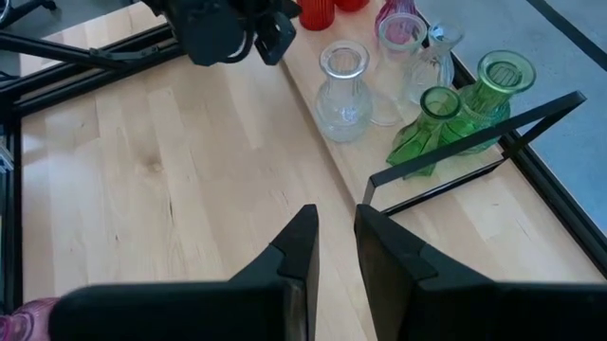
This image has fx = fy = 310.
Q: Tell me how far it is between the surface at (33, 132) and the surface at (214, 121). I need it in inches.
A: approximately 13.4 inches
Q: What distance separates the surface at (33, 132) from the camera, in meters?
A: approximately 0.546 meters
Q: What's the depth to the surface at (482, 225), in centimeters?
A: approximately 39.9 centimeters
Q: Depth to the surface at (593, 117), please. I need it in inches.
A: approximately 50.7 inches
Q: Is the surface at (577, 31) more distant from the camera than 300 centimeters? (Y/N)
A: N
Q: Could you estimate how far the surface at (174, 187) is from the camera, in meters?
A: approximately 0.472 meters
